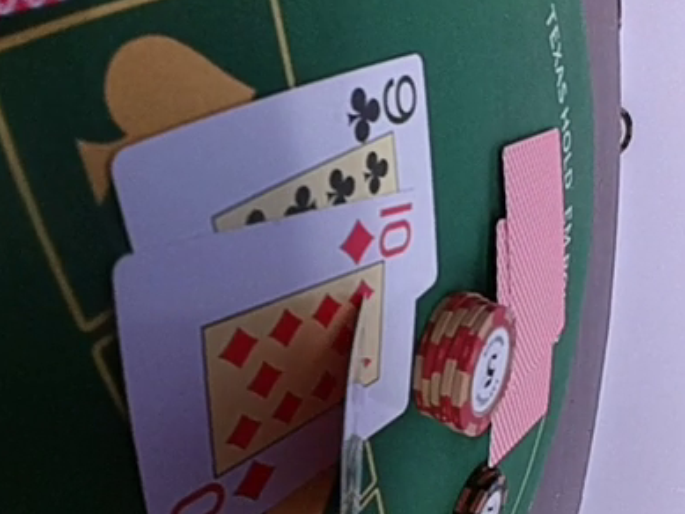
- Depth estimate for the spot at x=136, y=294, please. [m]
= 0.087
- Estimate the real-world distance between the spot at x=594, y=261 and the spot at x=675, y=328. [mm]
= 156
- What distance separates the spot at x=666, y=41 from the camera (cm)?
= 35.0
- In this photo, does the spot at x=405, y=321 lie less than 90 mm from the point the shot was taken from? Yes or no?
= no
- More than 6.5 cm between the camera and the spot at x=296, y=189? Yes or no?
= yes
